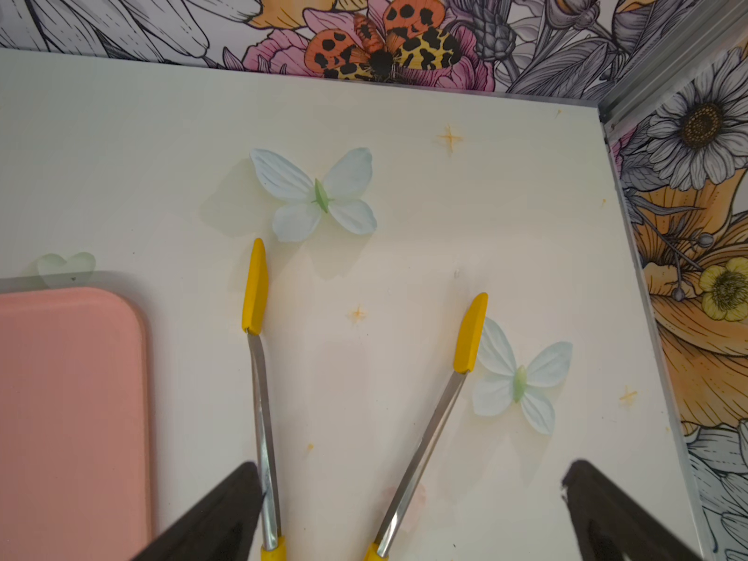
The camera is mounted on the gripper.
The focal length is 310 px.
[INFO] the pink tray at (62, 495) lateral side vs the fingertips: Left.
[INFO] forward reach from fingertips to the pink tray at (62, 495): 5.9 cm.
